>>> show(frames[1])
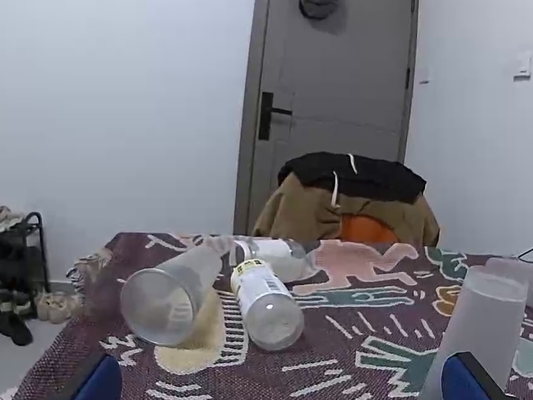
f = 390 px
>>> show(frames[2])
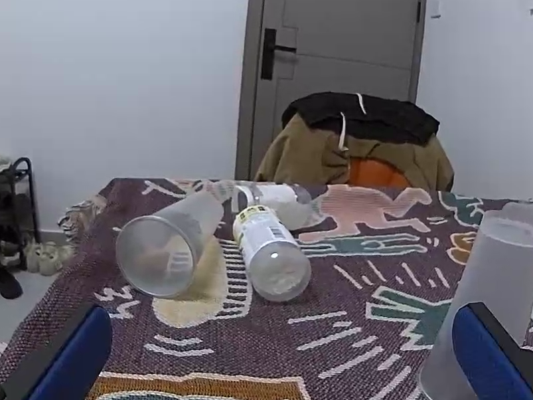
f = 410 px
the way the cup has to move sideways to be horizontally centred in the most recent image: right.
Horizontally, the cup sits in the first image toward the right.
